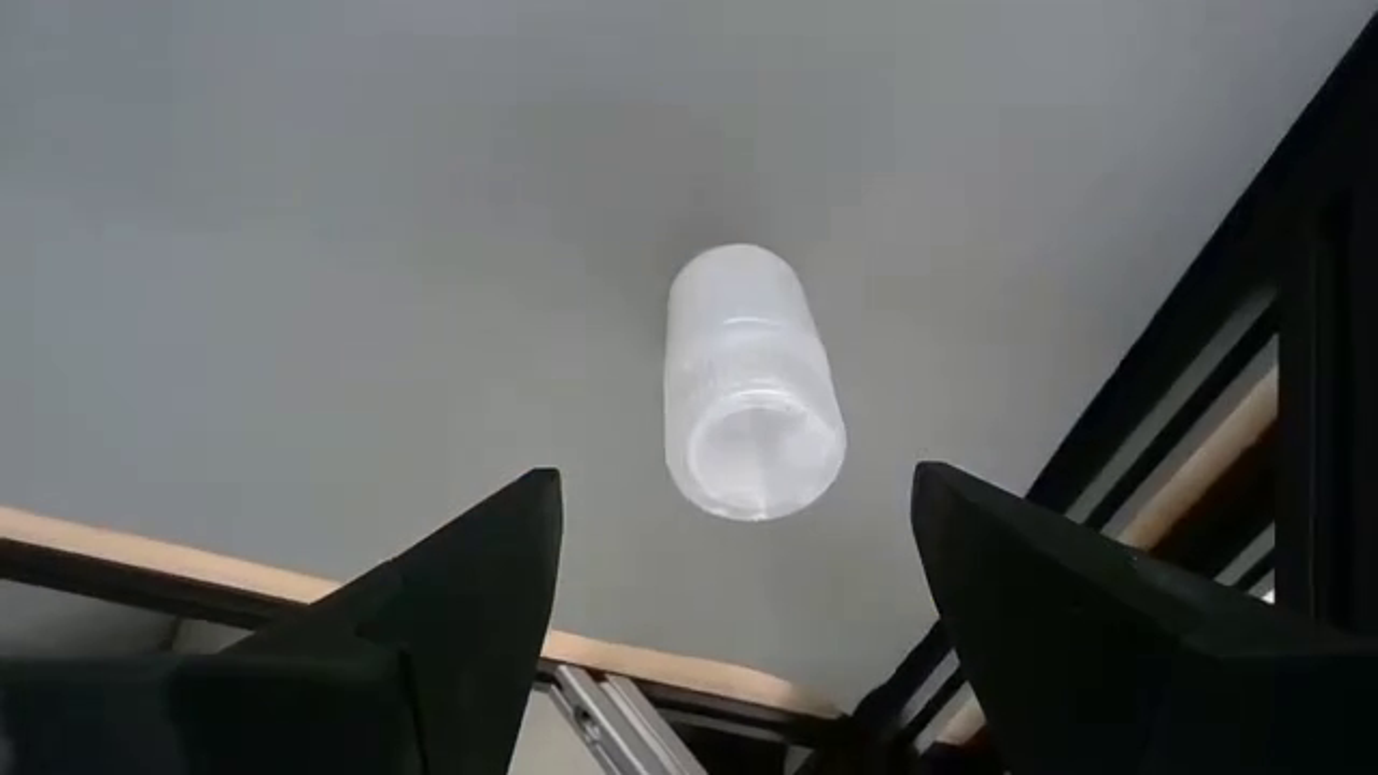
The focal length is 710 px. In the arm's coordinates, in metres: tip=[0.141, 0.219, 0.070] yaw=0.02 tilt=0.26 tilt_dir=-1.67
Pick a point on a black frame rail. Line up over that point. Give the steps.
Black frame rail: pixel (1206, 369)
Where the gripper would land: (747, 417)
Offset right in the image ≈ 0.114 m
Offset up in the image ≈ -0.016 m, after correcting for the viewing angle (in raw pixels, the point is above the landing spot)
Image right, in the arm's axes = (cos(yaw), sin(yaw)) = (cos(0.02), sin(0.02)) = (1.000, 0.020)
Image up, in the arm's axes = (-sin(yaw), cos(yaw)) = (-0.020, 1.000)
Move = offset right * image right + offset up * image up = 0.114 * (1.000, 0.020) + (-0.016) * (-0.020, 1.000) = (0.114, -0.014) m
Target = tip + move = (0.141, 0.219) + (0.114, -0.014) = (0.255, 0.205) m
Distance to move = sqrt(0.114^2 + (-0.014)^2) = 0.115 m
Lined up already (within 0.02 m)? 0.115 >= 0.02, so no
